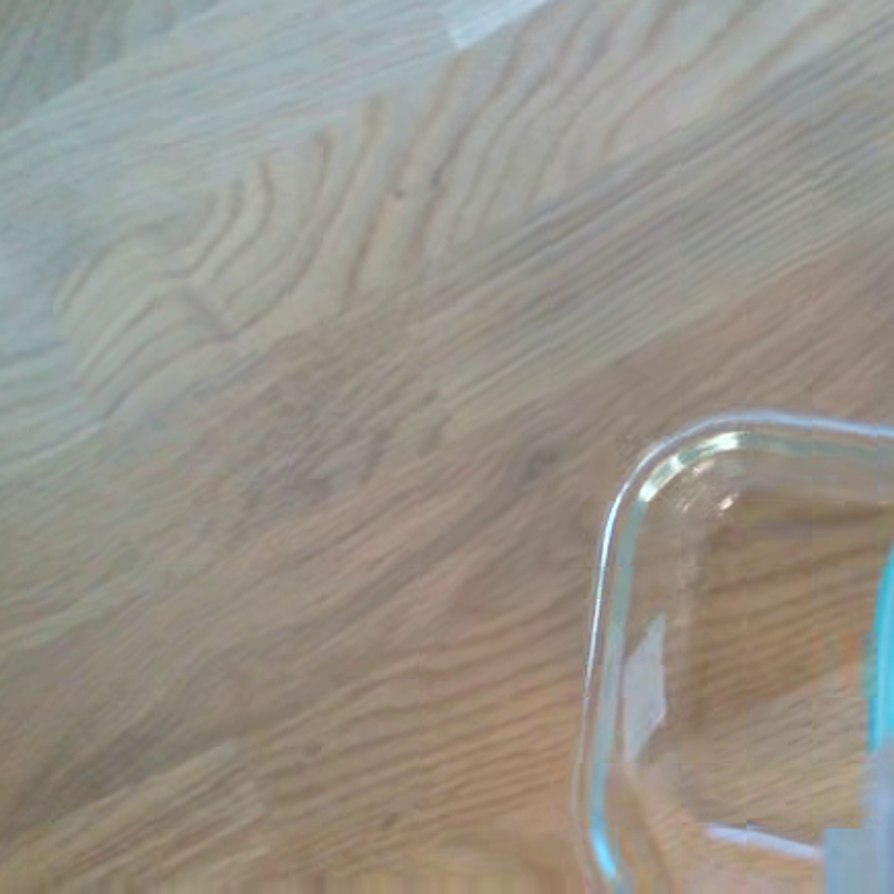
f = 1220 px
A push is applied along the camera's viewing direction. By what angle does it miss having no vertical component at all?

~72°

